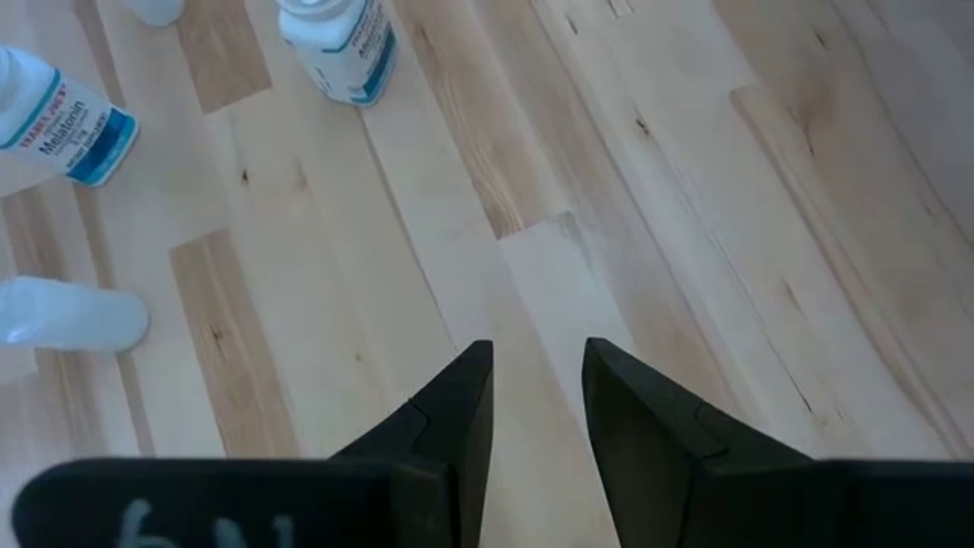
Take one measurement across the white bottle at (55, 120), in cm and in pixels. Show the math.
Physical size ≈ 4.5 cm
Edge pixels: (38, 161), (72, 81)
Size in pixels = sqrt((72 - 38)^2 + (161 - 81)^2) = 87 px
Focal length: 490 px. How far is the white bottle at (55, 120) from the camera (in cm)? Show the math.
Depth = focal length * physical size / size in pixels = 490 * 4.5 / 87 = 25.3 cm
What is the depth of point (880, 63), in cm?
27.7
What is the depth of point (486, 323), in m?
0.261
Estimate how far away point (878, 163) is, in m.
0.265
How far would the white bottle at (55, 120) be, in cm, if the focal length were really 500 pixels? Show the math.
Depth = focal length * physical size / size in pixels = 500 * 4.5 / 87 = 25.9 cm
